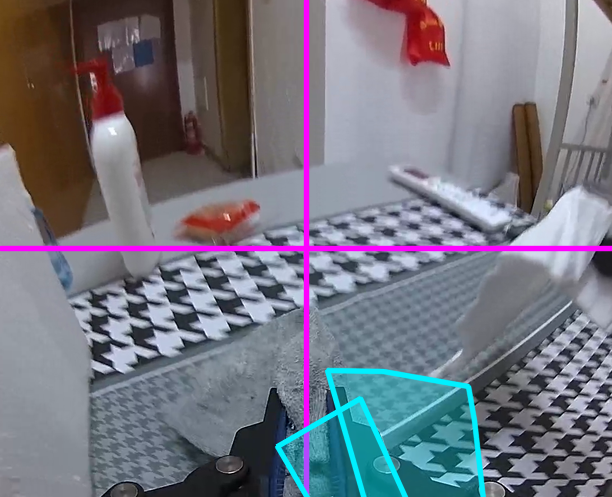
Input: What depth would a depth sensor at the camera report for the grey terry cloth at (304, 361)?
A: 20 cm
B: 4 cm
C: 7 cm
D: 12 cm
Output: D
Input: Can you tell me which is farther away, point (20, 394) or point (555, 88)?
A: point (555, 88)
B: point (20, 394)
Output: A
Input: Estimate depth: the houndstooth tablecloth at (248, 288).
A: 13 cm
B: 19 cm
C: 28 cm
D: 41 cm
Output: C
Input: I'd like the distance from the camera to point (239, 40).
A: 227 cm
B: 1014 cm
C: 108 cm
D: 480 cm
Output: A
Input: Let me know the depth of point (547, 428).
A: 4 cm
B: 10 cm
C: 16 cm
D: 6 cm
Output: C
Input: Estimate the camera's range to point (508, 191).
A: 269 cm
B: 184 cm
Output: B
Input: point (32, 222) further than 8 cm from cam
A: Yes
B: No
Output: A
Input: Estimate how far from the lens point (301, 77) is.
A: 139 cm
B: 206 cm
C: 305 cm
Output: A
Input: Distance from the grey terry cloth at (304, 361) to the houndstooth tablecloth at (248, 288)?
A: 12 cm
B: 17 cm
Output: B
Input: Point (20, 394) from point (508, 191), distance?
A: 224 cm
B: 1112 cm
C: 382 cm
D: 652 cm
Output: A
